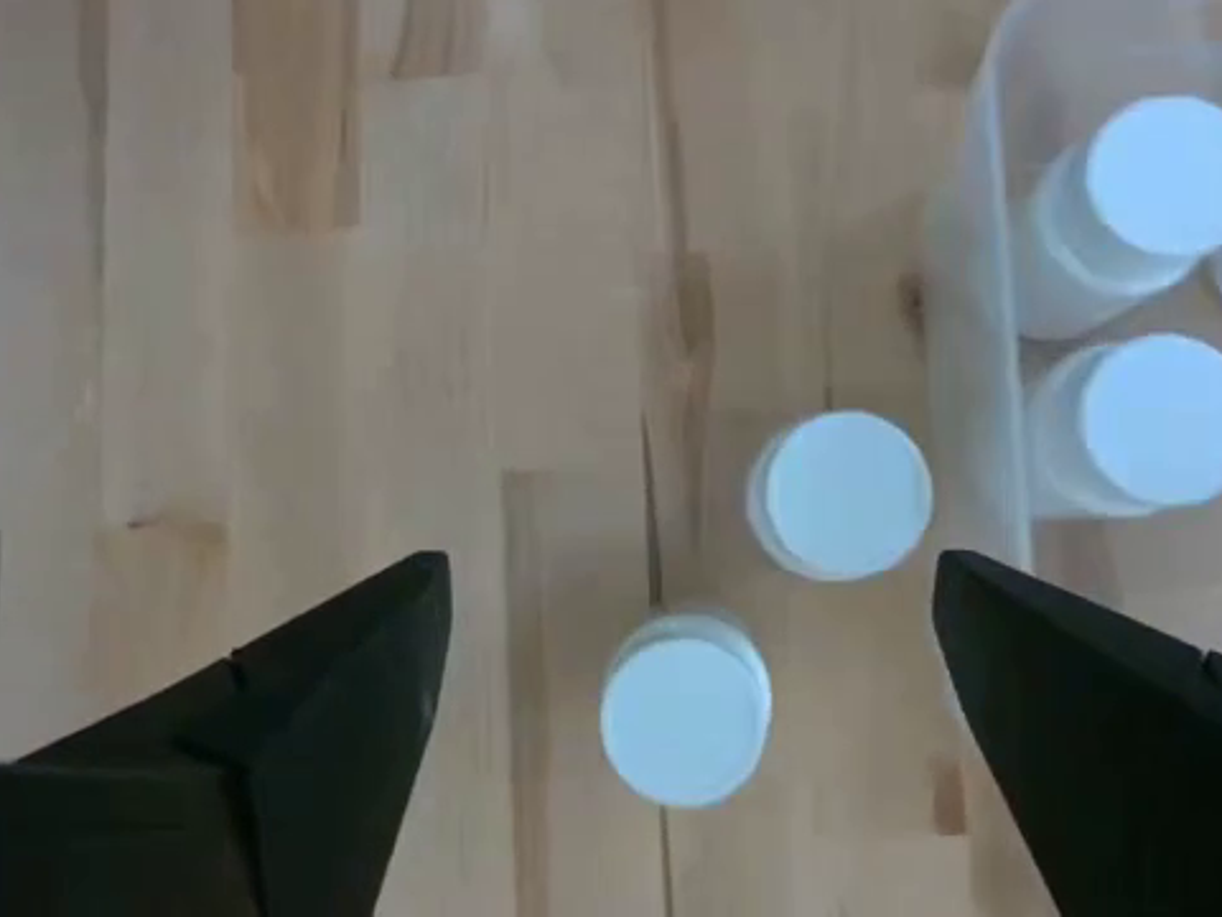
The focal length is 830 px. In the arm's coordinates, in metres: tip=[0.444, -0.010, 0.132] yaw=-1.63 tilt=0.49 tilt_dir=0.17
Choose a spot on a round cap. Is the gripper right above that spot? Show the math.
Round cap: at (1167, 398)
Where the gripper would land: (728, 573)
Gap right in the image ~ 0.091 m
Gap up in the image ~ 0.037 m
Image right, in the arm's axes = (cos(yaw), sin(yaw)) = (cos(-1.63), sin(-1.63)) = (-0.059, -0.998)
Image up, in the arm's axes = (-sin(yaw), cos(yaw)) = (0.998, -0.059)
Move = gap right * image right + gap up * image up = 0.091 * (-0.059, -0.998) + 0.037 * (0.998, -0.059) = (0.032, -0.093) m
Target = tip + move = (0.444, -0.010) + (0.032, -0.093) = (0.476, -0.103) m
Distance to move = sqrt(0.032**2 + (-0.093)**2) = 0.098 m
Lined up (within 0.02 m)? 0.098 >= 0.02, so no
